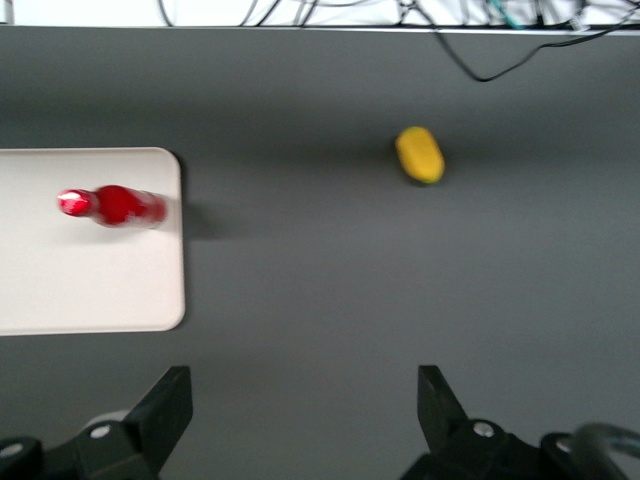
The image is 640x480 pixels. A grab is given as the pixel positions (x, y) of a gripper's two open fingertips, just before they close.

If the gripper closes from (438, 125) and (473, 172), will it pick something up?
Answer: No

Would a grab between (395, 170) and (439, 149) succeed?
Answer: Yes

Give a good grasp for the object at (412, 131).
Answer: [[391, 171], [440, 144]]

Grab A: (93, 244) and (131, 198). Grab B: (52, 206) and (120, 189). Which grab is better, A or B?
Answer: B

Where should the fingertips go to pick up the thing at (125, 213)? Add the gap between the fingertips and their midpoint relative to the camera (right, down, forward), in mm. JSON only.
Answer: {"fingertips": [[96, 228], [102, 183]], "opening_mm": 49, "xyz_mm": [-244, -37, 415]}

